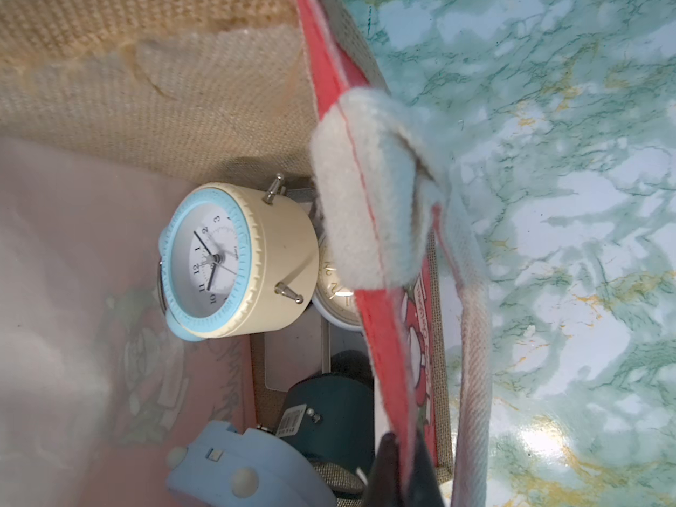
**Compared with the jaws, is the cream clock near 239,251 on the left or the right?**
I'd say left.

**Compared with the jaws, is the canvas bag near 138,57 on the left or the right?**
I'd say left.

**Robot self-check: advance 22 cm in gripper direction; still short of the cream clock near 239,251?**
no

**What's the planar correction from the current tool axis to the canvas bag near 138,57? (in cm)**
It's 7.0 cm left and 8.7 cm up.

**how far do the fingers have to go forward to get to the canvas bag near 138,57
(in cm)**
Approx. 5.1 cm.

